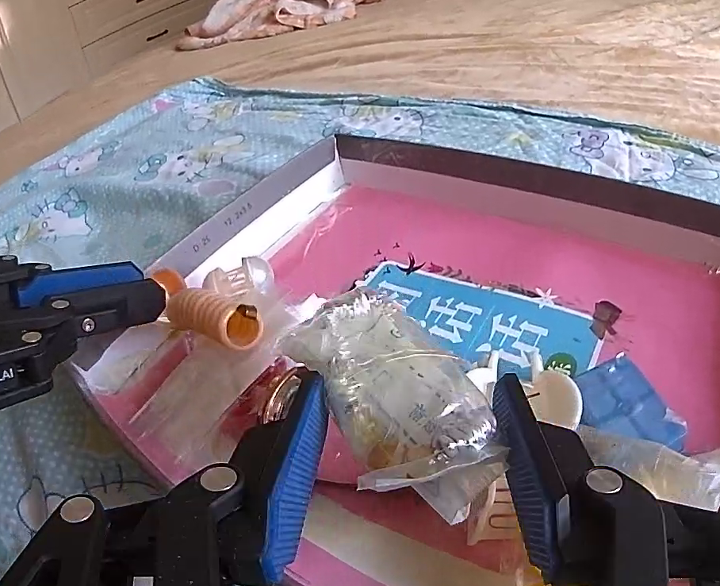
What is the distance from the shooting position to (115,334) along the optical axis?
0.224m

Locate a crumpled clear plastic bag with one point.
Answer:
[407, 404]

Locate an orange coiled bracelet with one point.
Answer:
(217, 321)

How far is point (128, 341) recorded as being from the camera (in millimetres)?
232

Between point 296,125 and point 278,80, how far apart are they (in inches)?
7.62

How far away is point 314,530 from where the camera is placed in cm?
15.8

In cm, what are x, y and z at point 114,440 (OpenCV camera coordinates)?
(-12.3, 7.3, 21.3)

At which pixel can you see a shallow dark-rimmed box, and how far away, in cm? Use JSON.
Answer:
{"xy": [574, 178], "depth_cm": 23.4}

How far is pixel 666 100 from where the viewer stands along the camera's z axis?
1.208 ft

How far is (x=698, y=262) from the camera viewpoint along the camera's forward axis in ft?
0.681

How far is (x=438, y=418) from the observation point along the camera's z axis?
0.345ft

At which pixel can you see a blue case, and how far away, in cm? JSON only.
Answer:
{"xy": [630, 396], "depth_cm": 14.4}

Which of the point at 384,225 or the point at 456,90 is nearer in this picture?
the point at 384,225

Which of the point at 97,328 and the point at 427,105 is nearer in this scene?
the point at 97,328

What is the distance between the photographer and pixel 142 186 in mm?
387

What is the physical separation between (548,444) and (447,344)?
0.120m

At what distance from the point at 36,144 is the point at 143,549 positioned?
0.863 meters

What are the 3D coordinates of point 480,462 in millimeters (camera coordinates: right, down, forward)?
(26, 38, 101)

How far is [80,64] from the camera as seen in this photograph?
1.731 metres

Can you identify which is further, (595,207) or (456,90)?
(456,90)
